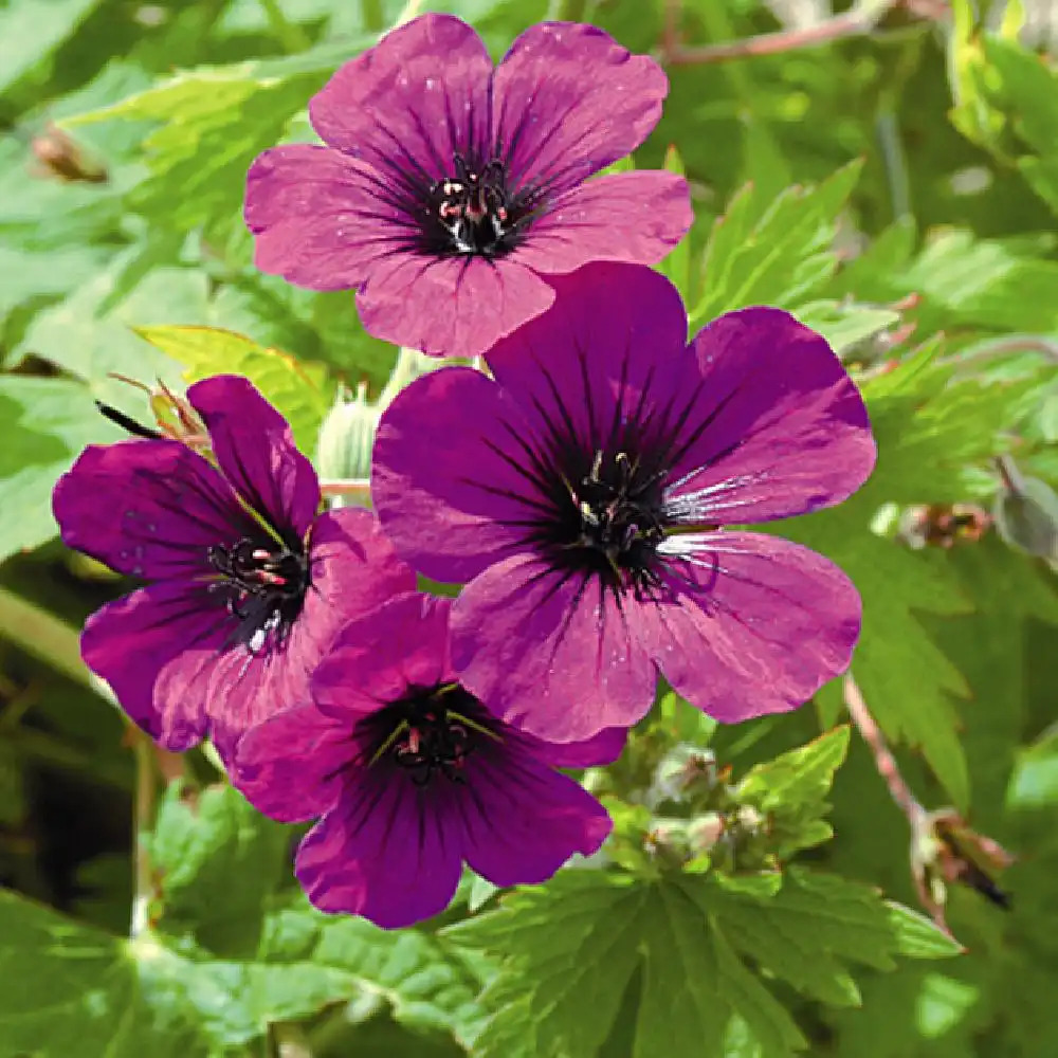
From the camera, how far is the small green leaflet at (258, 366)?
about 16.1cm
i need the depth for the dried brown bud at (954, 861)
about 17.3cm
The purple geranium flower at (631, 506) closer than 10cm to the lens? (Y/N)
N
